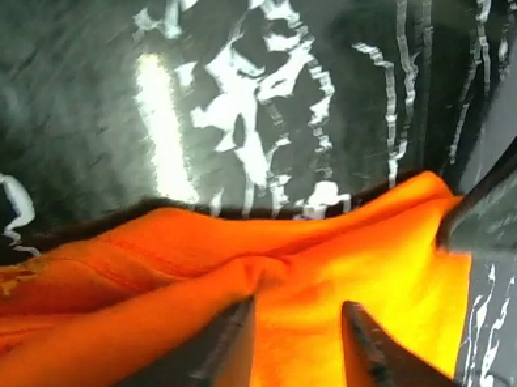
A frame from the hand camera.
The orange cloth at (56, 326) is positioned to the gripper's left.
